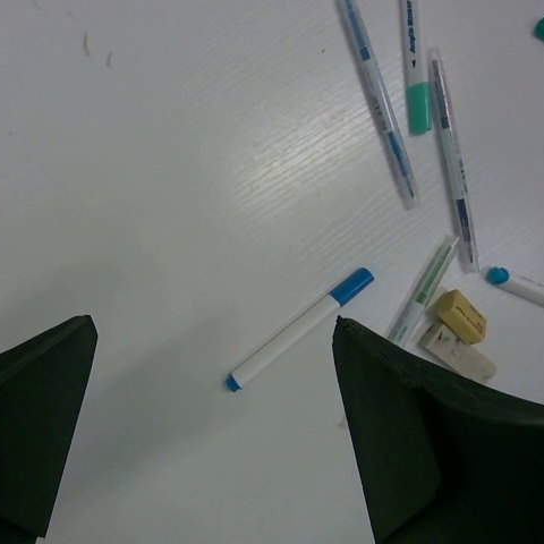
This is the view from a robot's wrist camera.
**Question:** Please report the distance between the fingertips and the blue-capped pen @ (443, 104). [millimetres] Roughly is fine. Just the number.
**Answer:** 247

**Question:** The teal-capped pen @ (415, 70), relative to the gripper: left side or right side?
**Answer:** right

**Question:** Estimate the camera's range to the teal-capped pen @ (415, 70). [millimetres] Roughly is fine. Just the number.
**Answer:** 289

